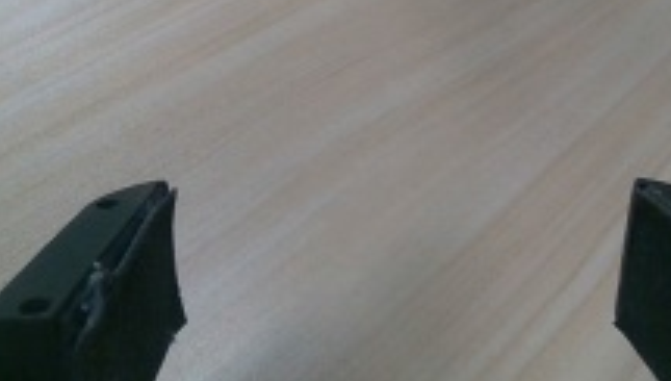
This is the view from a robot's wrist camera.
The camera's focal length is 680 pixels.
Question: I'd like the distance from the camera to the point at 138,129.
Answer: 16 cm.

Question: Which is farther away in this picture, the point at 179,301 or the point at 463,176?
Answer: The point at 463,176.

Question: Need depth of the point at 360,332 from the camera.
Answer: 14 cm.

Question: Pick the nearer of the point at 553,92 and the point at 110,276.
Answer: The point at 110,276.

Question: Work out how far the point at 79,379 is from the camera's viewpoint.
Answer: 7 cm.

